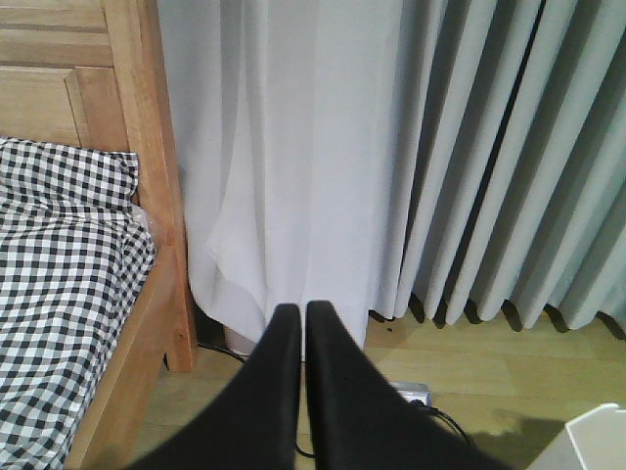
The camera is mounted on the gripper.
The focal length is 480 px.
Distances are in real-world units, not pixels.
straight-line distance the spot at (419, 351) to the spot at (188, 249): 676mm
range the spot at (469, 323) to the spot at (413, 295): 172mm
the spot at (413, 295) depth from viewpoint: 1433mm
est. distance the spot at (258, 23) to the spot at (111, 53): 235mm
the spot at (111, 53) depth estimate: 762mm
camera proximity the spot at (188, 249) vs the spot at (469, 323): the spot at (188, 249)
